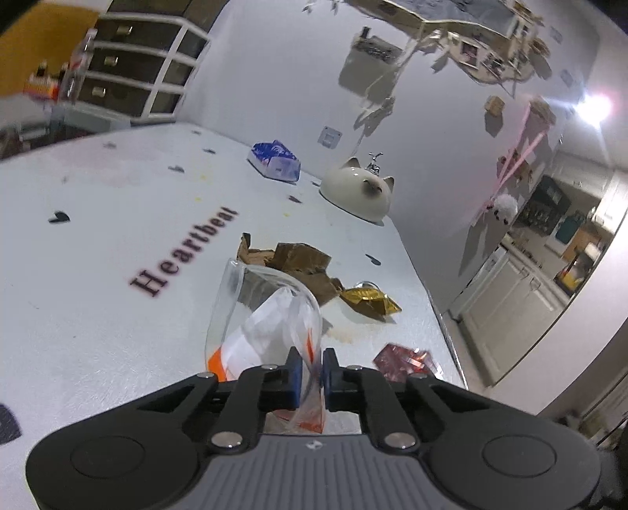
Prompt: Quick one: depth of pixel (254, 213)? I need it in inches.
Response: approx. 16.4 in

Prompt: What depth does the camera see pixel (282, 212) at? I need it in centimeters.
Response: approx. 47.2 cm

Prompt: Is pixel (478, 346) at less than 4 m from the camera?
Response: yes

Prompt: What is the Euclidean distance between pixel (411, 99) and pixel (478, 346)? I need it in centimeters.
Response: approx. 203.2 cm

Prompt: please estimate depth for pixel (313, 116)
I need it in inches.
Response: approx. 28.9 in

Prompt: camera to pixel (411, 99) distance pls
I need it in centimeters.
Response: approx. 67.8 cm

